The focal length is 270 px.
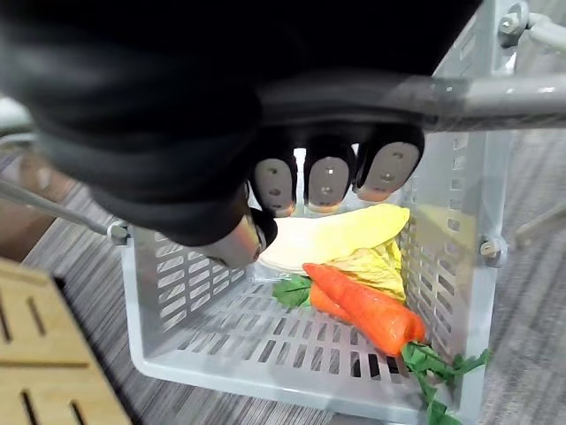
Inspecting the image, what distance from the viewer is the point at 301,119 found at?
70mm

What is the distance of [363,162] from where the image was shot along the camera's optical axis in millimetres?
90

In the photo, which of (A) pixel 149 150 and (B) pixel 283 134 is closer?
(A) pixel 149 150

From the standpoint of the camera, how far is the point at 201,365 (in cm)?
24.2

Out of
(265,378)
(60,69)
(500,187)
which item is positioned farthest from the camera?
(265,378)

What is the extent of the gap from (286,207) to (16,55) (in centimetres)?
8.0

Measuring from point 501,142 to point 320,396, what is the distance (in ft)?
0.694

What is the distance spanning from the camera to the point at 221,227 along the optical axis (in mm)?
77

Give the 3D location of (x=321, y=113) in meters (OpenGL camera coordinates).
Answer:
(0.011, 0.027, -0.067)

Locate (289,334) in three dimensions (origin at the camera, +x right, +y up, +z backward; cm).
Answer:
(1.4, -11.5, -27.6)

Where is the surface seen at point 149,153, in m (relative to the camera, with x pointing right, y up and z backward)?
(-0.025, 0.014, -0.052)

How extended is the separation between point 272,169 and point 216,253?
34 mm

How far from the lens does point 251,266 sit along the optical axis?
0.380 metres

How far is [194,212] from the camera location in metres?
0.066

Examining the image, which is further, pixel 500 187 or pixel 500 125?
pixel 500 187

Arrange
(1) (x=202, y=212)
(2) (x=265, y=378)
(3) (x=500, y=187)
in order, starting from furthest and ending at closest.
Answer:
(2) (x=265, y=378), (3) (x=500, y=187), (1) (x=202, y=212)

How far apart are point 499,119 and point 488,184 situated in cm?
10.3

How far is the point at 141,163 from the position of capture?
0.174 ft

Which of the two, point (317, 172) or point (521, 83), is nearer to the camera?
point (521, 83)

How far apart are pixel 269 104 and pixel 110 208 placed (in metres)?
0.046

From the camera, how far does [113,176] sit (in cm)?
5.5

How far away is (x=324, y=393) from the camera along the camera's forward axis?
213 mm
